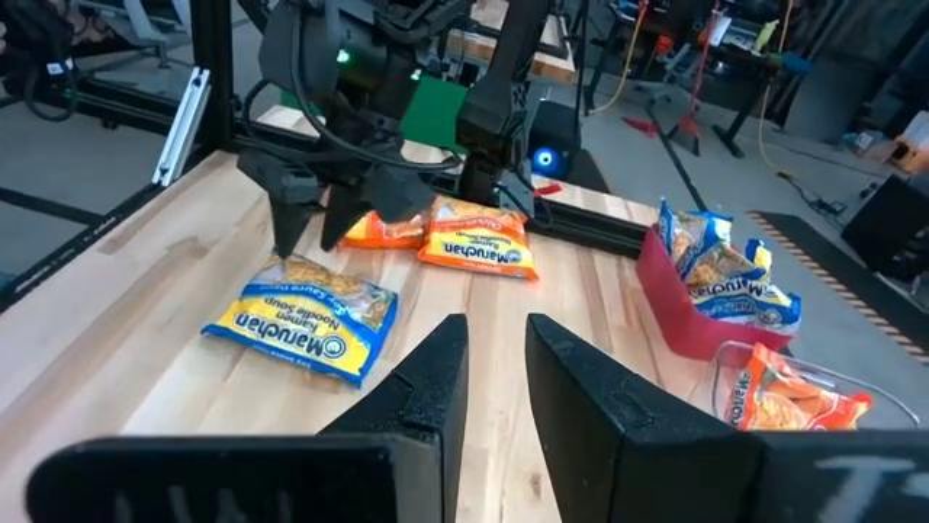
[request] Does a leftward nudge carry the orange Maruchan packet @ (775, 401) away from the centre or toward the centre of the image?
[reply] toward the centre
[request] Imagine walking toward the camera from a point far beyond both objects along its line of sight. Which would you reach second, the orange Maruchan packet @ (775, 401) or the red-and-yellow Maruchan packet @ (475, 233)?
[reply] the orange Maruchan packet
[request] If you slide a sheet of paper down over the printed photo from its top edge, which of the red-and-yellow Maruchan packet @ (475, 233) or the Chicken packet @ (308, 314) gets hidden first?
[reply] the red-and-yellow Maruchan packet
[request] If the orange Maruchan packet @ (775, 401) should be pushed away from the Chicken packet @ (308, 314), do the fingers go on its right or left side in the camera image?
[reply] left
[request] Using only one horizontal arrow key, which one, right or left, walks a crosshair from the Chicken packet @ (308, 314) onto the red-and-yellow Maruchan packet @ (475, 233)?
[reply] right
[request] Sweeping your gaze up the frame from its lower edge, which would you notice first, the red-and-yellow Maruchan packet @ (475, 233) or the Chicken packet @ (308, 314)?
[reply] the Chicken packet
